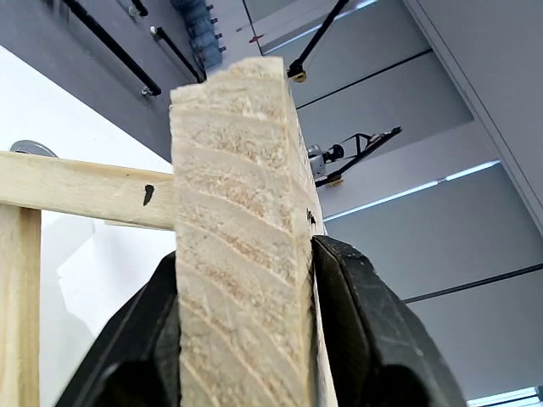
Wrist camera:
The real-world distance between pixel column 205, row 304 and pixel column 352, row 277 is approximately 3.7 centimetres.
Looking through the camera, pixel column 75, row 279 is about 27.5 centimetres away.
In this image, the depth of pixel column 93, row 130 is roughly 36.7 centimetres.
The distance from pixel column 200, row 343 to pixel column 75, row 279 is 28.9 centimetres.
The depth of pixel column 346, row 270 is 6.7 centimetres.
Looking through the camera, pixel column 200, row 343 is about 6.1 centimetres away.
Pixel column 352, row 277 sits 6.5 centimetres from the camera.
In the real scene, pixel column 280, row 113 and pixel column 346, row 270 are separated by 4.5 centimetres, point to point.
